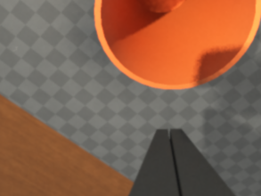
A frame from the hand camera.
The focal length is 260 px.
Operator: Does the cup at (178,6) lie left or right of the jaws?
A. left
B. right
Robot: B
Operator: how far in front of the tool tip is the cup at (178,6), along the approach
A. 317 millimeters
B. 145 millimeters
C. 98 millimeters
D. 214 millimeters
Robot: B
